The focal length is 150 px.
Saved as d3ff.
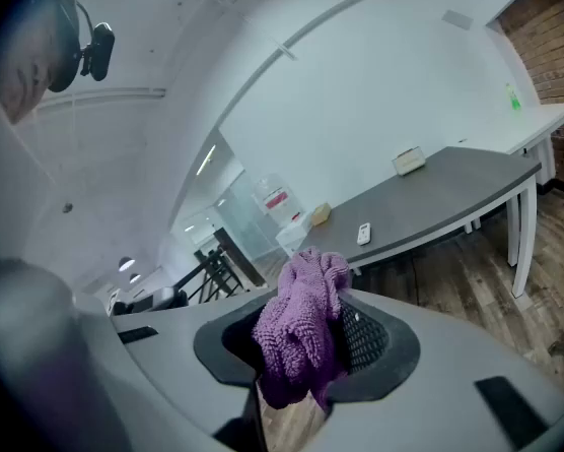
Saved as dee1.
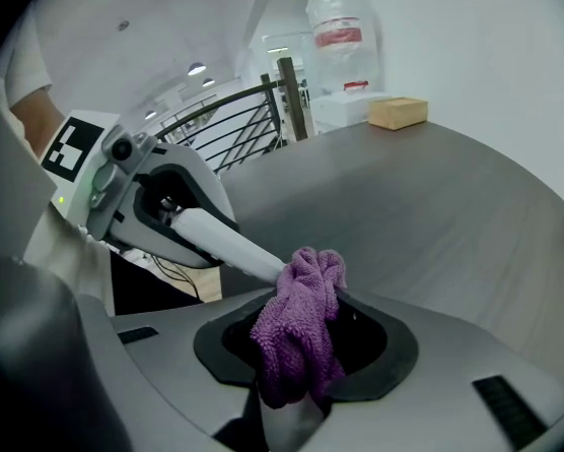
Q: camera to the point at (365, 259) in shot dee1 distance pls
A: 16.7 centimeters
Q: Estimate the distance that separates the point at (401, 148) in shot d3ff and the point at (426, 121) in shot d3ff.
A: 27.8 centimeters
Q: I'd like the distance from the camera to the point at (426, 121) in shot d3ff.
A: 60.7 centimeters
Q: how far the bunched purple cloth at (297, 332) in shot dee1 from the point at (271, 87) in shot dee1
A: 216.8 centimeters
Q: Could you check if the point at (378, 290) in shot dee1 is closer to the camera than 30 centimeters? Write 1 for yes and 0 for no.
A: 1
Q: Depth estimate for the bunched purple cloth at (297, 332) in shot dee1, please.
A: 6.2 centimeters
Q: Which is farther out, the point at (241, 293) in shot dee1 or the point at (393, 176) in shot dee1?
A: The point at (393, 176) in shot dee1
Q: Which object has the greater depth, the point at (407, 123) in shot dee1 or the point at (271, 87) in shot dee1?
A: The point at (271, 87) in shot dee1
